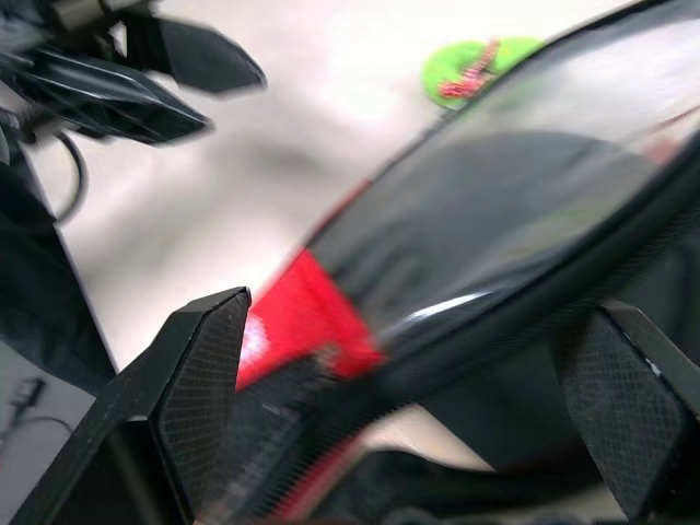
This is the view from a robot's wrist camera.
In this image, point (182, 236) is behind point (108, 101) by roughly 140 millimeters.
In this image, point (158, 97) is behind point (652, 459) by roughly 81 millimeters.
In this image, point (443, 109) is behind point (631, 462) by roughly 217 millimeters.
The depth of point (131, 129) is 164 millimeters.
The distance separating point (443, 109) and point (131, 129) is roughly 199 millimeters.
